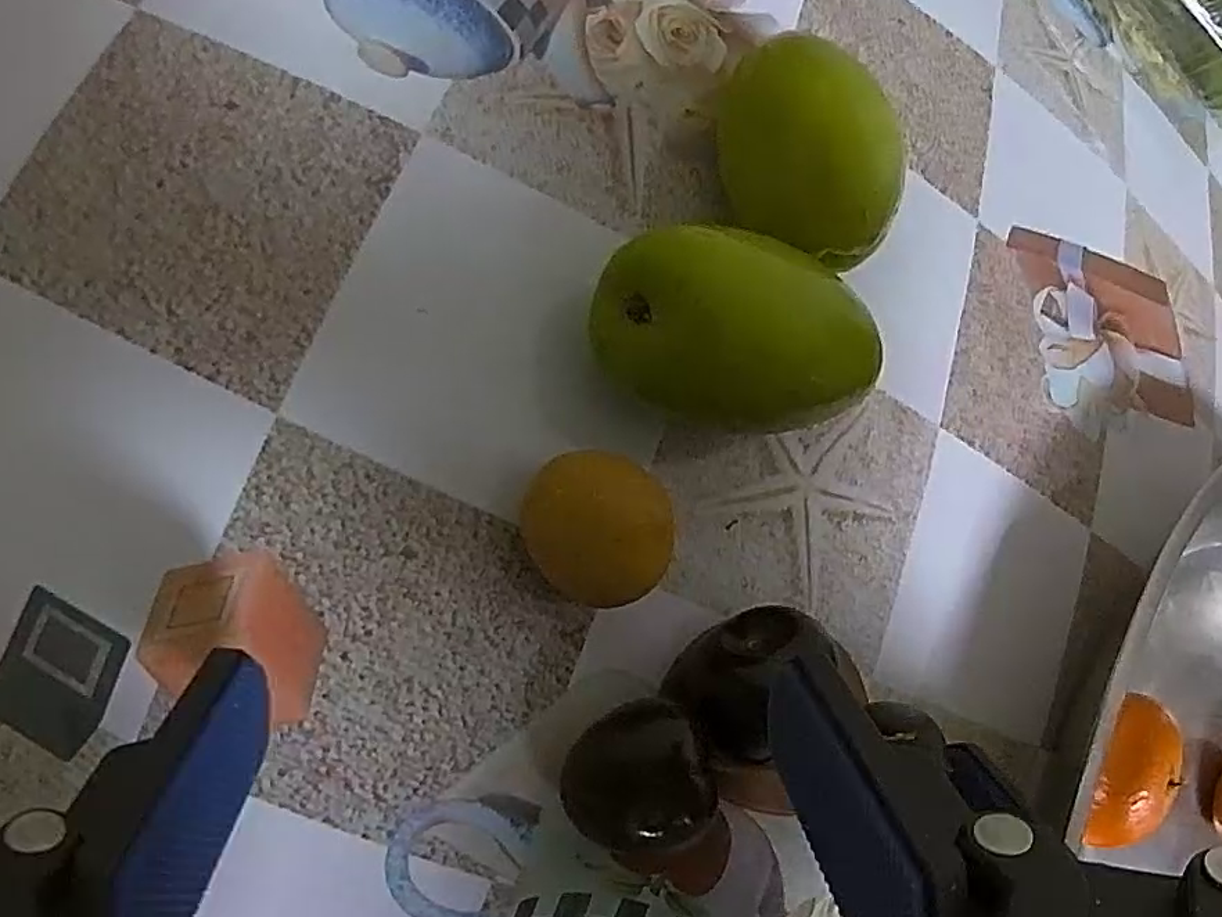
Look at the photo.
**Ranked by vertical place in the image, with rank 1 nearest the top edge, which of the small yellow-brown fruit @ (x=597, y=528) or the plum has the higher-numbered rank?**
the plum

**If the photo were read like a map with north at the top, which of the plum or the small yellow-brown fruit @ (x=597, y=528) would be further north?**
the small yellow-brown fruit

